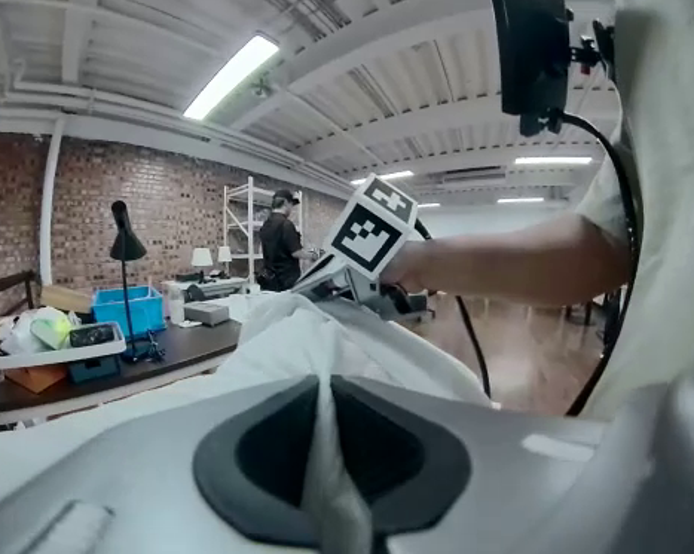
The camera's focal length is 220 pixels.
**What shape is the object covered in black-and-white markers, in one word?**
Cube

**Which of the spot at pixel (x=470, y=100) and the person at (x=278, y=242) is the camera farther from? Reply in plain English.**
It's the spot at pixel (x=470, y=100).

**From where this photo was taken, how far away is the blue bin at (x=146, y=309)? No need to be exact. Reply in plain English.**
It's roughly 71 centimeters from the lens.

**What is the depth value of the spot at pixel (x=290, y=88)? No need to be exact. Reply in plain English.**
Its depth is about 169 centimeters.

**Could you figure out which of the black lamp at (x=124, y=236) and the spot at pixel (x=296, y=184) is farther away? Reply in plain English.**
The spot at pixel (x=296, y=184) is farther.

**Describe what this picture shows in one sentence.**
A gripper holds white cloth in a large room, with an arm reaching in from the right beside another marked device, a cluttered table on the left and a person in dark clothes in the background.

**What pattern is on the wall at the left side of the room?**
Exposed brickwork

